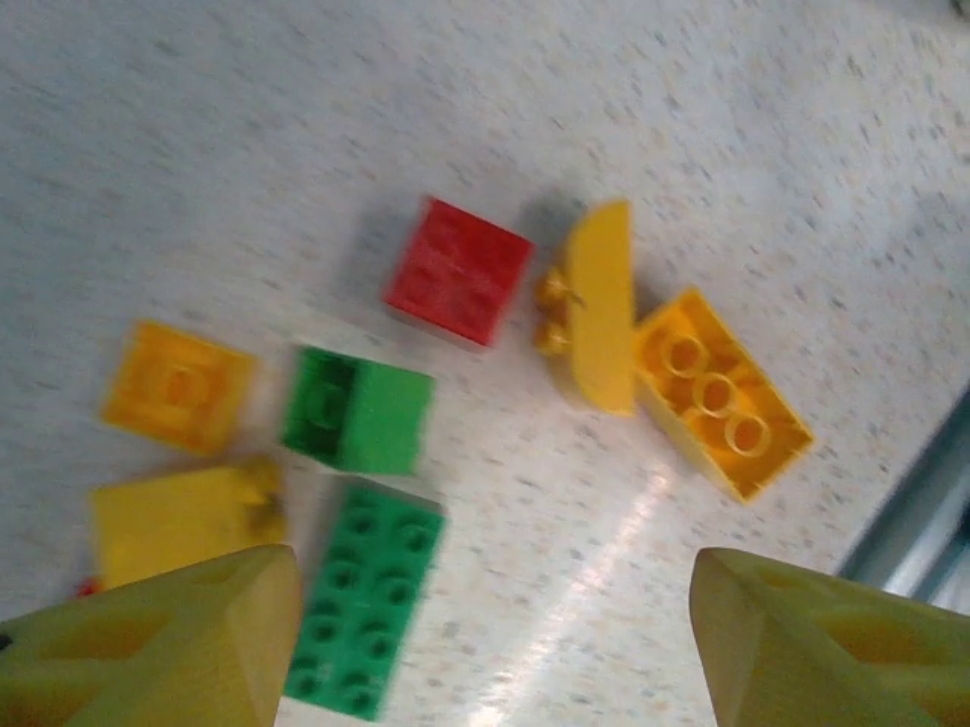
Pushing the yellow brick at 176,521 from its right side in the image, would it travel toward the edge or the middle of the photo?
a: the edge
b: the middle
a

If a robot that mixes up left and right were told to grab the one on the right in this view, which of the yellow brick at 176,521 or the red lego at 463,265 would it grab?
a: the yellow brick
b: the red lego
a

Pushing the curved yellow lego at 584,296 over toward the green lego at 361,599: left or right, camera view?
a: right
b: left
b

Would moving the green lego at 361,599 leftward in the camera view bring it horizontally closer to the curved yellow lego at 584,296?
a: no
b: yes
a

